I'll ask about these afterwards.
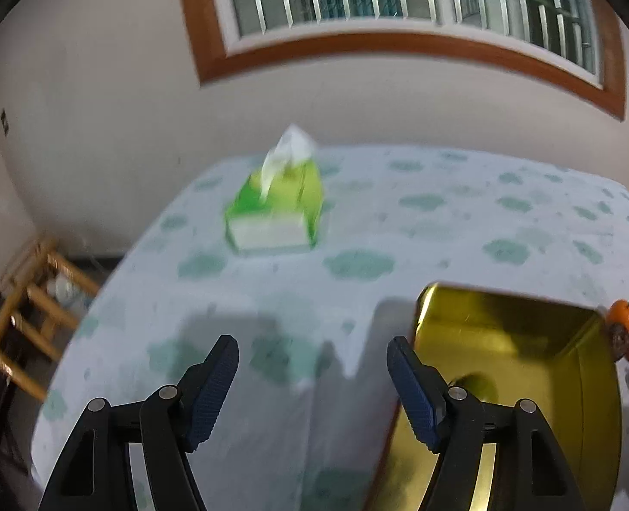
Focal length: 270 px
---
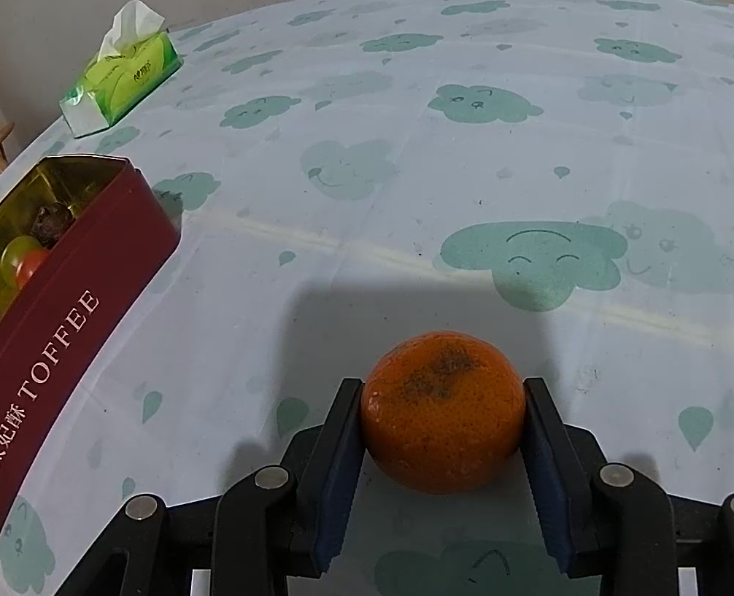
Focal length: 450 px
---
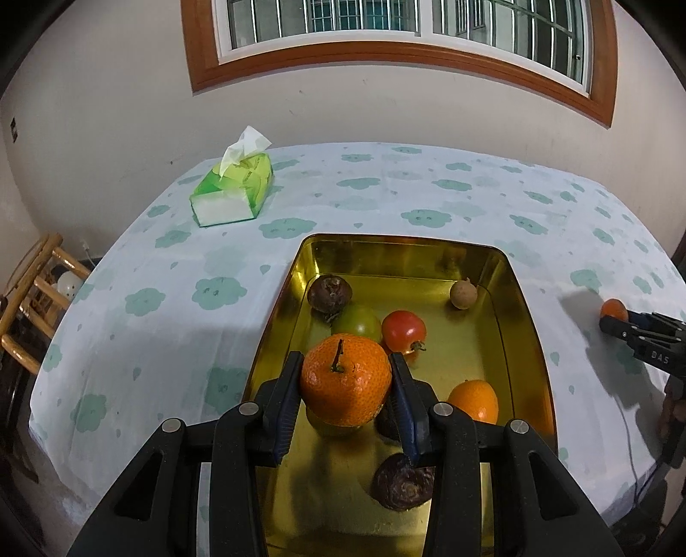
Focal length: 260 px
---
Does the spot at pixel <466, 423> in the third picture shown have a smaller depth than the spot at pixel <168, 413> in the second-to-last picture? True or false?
true
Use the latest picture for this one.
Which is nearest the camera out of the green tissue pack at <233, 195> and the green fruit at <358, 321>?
the green fruit
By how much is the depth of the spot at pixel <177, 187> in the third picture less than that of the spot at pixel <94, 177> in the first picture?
44.3 cm
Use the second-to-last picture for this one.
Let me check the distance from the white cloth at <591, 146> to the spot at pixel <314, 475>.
about 18.9 cm
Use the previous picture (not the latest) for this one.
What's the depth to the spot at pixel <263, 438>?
about 14.0 cm
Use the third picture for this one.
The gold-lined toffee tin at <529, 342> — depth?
about 14.4 cm
